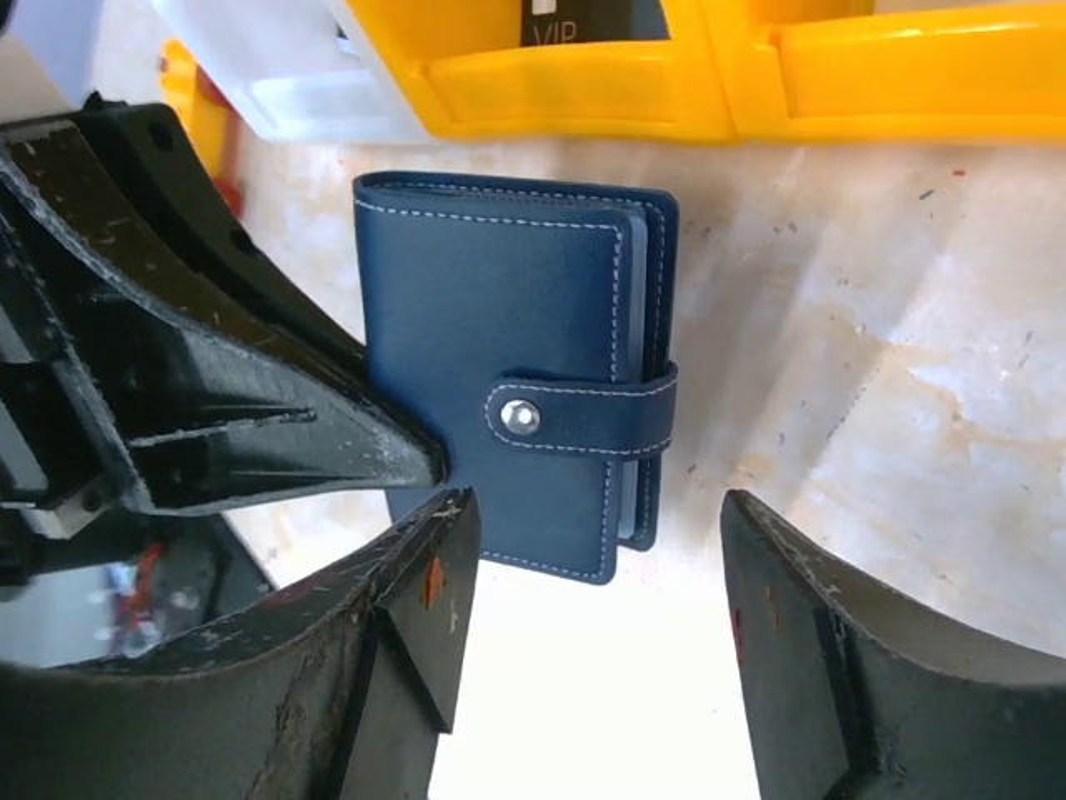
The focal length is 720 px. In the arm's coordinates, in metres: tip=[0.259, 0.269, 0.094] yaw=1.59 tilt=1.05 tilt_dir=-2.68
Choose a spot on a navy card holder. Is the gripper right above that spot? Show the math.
Navy card holder: at (517, 270)
Spot straight below the gripper: (759, 482)
Offset right in the picture: about -0.023 m
Offset up in the picture: about 0.051 m
Picture right, in the arm's axes = (cos(yaw), sin(yaw)) = (cos(1.59), sin(1.59)) = (-0.019, 1.000)
Picture up, in the arm's axes = (-sin(yaw), cos(yaw)) = (-1.000, -0.019)
Move = offset right * picture right + offset up * picture up = -0.023 * (-0.019, 1.000) + 0.051 * (-1.000, -0.019) = (-0.051, -0.024) m
Goal = tip + move = (0.259, 0.269) + (-0.051, -0.024) = (0.208, 0.245) m
Length of the move = sqrt((-0.051)^2 + (-0.024)^2) = 0.056 m
Lined up (within 0.02 m)? 0.056 >= 0.02, so no
